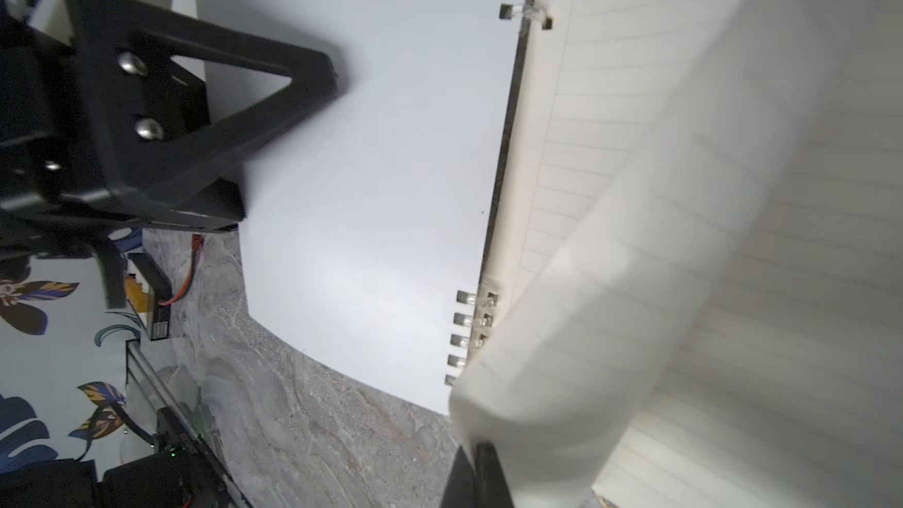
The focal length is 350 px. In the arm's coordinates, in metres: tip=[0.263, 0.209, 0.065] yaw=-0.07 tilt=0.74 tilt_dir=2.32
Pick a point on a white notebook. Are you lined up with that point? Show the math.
White notebook: at (733, 360)
Where the gripper would land, going straight down: (561, 399)
Gap right in the image ~ 0.059 m
Gap up in the image ~ 0.023 m
Image right, in the arm's axes = (cos(yaw), sin(yaw)) = (cos(-0.07), sin(-0.07)) = (0.998, -0.070)
Image up, in the arm's axes = (-sin(yaw), cos(yaw)) = (0.070, 0.998)
Move = gap right * image right + gap up * image up = 0.059 * (0.998, -0.070) + 0.023 * (0.070, 0.998) = (0.060, 0.019) m
New position = tip + move = (0.263, 0.209) + (0.060, 0.019) = (0.323, 0.228) m
Distance to move = sqrt(0.060**2 + 0.019**2) = 0.063 m
Lined up (within 0.02 m)? 0.063 >= 0.02, so no
